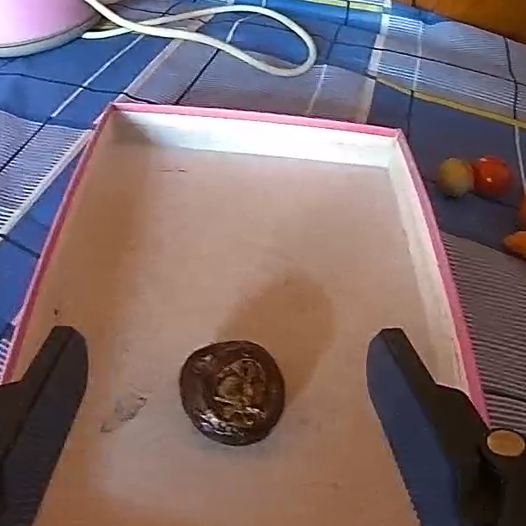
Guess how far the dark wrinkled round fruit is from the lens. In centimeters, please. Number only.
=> 19.2
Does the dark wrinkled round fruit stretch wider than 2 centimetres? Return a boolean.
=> true
